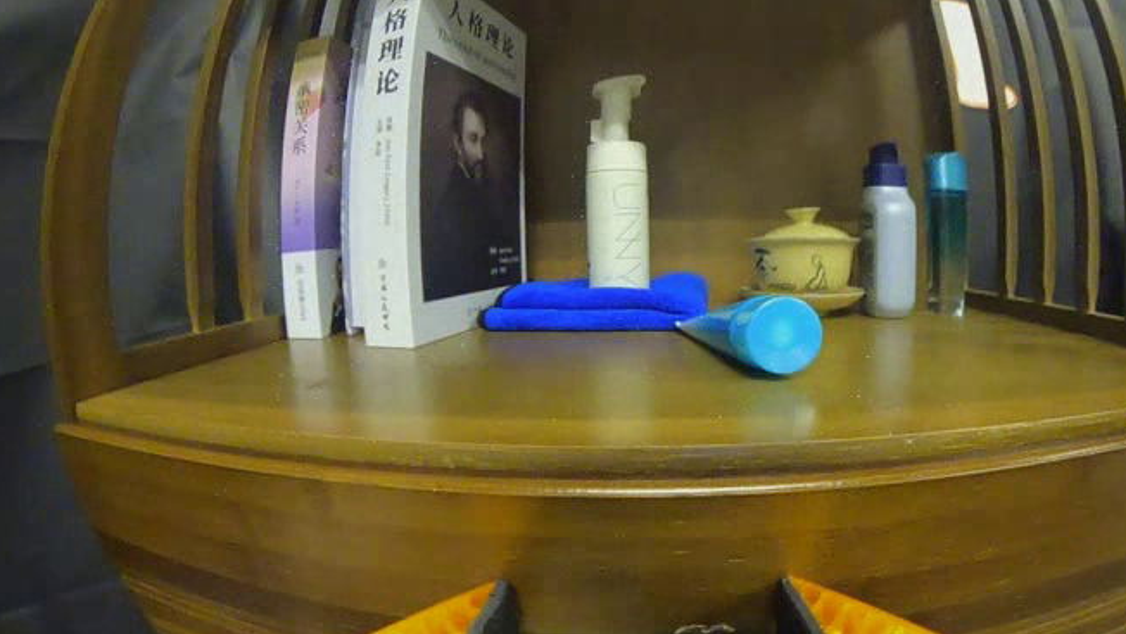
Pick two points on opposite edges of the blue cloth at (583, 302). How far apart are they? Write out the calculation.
Real size: about 13.2 cm
Edge pixels: (496, 305), (706, 300)
Size in pixels = sqrt((706 - 496)^2 + (305 - 300)^2) = 210 px
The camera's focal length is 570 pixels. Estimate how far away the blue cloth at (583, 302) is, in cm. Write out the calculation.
Distance = focal length * real size / size in pixels = 570 * 13.2 / 210 = 35.8 cm
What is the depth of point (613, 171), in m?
0.364
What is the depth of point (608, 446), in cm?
14.1
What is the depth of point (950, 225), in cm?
38.0
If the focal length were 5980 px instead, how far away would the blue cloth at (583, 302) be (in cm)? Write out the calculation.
Distance = focal length * real size / size in pixels = 5980 * 13.2 / 210 = 375.9 cm
